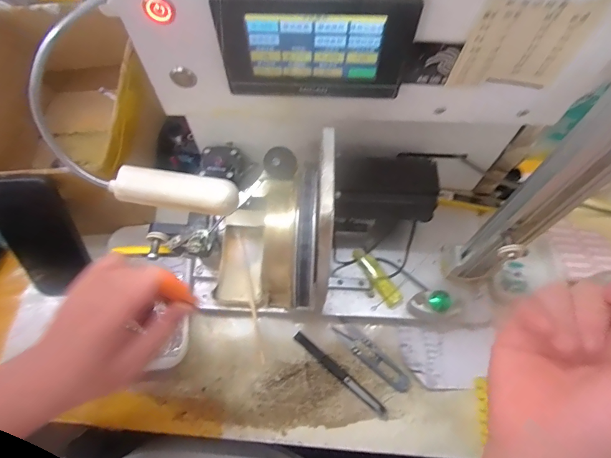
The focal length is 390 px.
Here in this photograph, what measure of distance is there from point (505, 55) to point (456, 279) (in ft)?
0.833

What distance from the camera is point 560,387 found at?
25.5 centimetres

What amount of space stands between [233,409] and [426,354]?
0.223 m

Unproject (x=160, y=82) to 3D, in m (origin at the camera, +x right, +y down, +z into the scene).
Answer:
(-0.121, -0.122, 0.321)

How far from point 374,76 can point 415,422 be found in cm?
34.7

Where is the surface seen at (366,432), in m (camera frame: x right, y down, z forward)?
(0.064, 0.214, 0.413)

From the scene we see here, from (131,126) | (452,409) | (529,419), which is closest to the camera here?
(529,419)

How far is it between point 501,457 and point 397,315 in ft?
0.616

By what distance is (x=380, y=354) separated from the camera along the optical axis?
0.446m

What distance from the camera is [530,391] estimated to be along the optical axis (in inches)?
10.53

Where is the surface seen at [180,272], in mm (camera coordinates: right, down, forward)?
(-154, 53, 474)

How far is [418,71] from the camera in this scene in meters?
0.294

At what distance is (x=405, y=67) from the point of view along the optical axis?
0.289m

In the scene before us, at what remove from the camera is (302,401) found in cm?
42.5

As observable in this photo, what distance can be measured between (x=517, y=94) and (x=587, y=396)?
0.219 m

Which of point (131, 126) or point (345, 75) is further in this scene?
point (131, 126)

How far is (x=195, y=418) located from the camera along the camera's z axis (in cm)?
42.0

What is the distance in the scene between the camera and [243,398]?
1.400ft

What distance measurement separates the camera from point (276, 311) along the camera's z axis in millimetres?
451

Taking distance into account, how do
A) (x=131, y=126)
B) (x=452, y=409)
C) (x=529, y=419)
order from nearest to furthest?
(x=529, y=419) → (x=452, y=409) → (x=131, y=126)

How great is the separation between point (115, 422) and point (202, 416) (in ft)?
0.309

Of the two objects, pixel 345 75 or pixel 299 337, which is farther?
pixel 299 337

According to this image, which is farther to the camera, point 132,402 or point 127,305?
point 132,402
